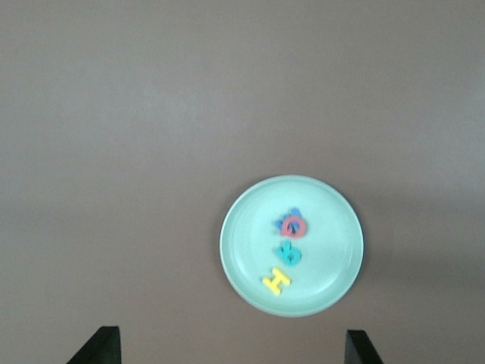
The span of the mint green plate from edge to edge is 20.0 centimetres.
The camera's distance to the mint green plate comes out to 55.4 centimetres.
